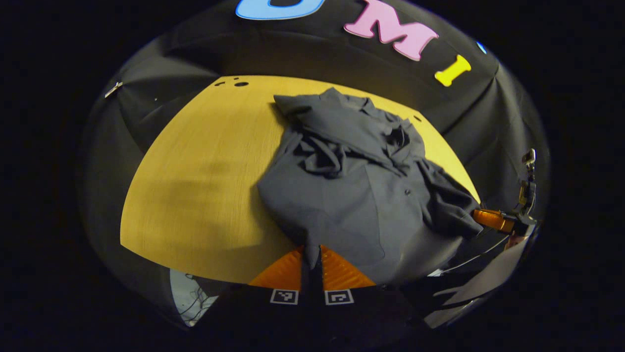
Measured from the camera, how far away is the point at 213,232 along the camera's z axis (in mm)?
172

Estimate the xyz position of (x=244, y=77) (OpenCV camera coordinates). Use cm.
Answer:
(-28.4, -47.6, 50.1)

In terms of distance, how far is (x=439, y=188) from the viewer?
289 millimetres

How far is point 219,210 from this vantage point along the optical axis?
0.640 ft

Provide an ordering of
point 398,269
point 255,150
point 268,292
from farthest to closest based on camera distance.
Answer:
point 255,150 → point 398,269 → point 268,292

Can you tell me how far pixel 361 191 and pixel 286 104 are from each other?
26.4 cm

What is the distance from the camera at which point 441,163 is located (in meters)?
0.44

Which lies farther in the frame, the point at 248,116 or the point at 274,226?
the point at 248,116

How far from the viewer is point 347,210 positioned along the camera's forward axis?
21.6 cm

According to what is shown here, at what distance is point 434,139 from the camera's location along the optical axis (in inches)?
21.95

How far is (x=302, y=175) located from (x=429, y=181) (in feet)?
1.03

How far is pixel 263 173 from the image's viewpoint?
25.1 centimetres

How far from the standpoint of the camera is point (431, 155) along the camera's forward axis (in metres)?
0.45

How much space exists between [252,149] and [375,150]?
0.23 m

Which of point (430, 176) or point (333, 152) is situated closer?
point (333, 152)

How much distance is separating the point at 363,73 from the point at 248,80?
0.47 m

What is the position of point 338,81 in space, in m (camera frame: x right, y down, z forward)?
(0.111, -0.472, 0.577)

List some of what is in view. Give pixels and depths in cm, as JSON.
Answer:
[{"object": "yellow worktop", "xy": [194, 186], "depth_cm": 20.5}, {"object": "grey garment", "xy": [342, 195], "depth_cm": 23.0}]
